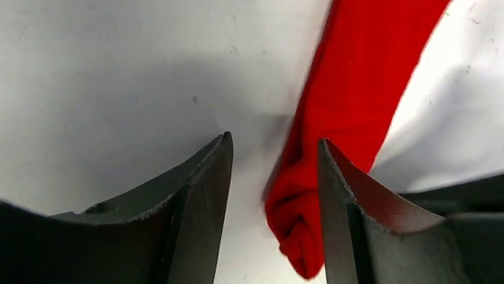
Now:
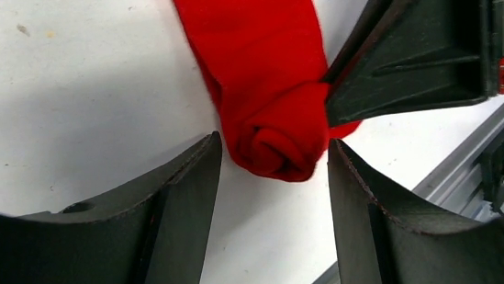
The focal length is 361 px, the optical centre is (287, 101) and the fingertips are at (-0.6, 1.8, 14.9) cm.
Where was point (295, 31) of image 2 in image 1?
[367, 135]
